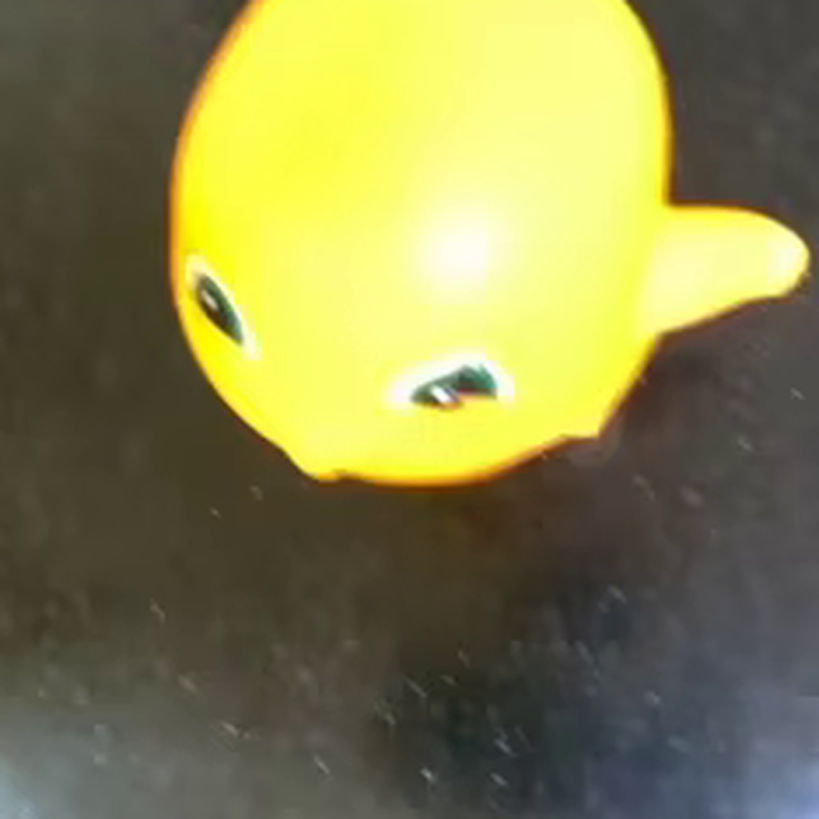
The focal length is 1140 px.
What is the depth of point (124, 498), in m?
0.262
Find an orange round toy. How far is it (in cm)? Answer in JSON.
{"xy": [442, 260], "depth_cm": 12.2}
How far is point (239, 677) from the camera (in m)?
0.256
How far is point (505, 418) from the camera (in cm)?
13.8
